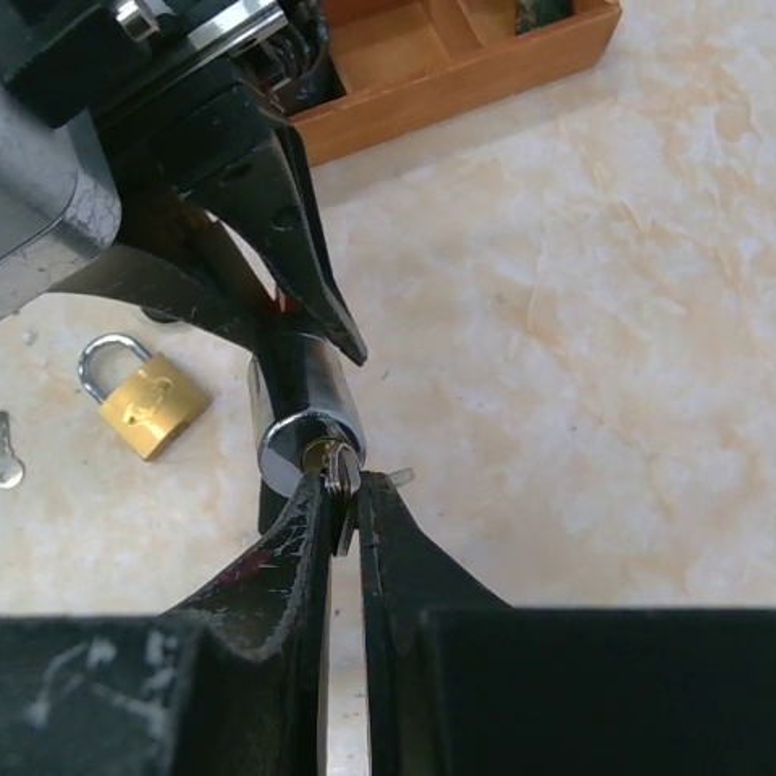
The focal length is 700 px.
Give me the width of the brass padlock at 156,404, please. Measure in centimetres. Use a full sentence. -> A gripper closing on the brass padlock at 156,404 needs an opening of about 4.6 centimeters.
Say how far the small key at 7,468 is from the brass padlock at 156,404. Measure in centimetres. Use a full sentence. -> The distance separating the small key at 7,468 and the brass padlock at 156,404 is roughly 9.2 centimeters.
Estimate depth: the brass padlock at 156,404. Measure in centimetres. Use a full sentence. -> The camera sees the brass padlock at 156,404 at a depth of 37.7 centimeters.
